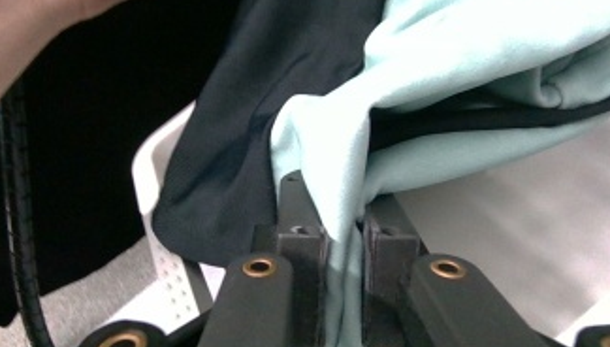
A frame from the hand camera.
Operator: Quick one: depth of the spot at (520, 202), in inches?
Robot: Around 7.4 in.
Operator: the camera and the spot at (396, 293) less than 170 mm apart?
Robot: Yep.
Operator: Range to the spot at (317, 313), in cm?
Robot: Around 7.3 cm.
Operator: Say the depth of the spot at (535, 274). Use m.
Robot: Around 0.168 m.
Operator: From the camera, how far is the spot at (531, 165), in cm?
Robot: Around 19.6 cm.
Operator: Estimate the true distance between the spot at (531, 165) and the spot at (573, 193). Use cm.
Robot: Around 2.2 cm.
